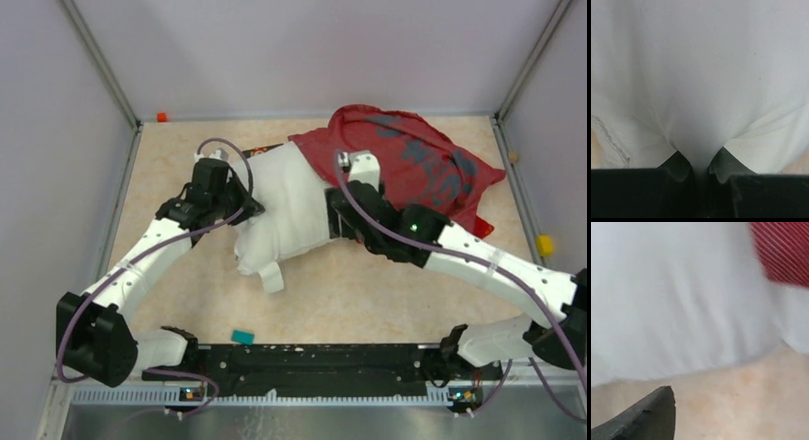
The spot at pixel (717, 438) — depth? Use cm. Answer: 37.3
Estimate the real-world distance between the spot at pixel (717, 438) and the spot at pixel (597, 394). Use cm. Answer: 11.7
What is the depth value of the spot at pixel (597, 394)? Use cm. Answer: 40.0
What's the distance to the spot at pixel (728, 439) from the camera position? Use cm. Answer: 37.1
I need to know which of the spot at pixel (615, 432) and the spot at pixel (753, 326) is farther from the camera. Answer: spot at pixel (753, 326)
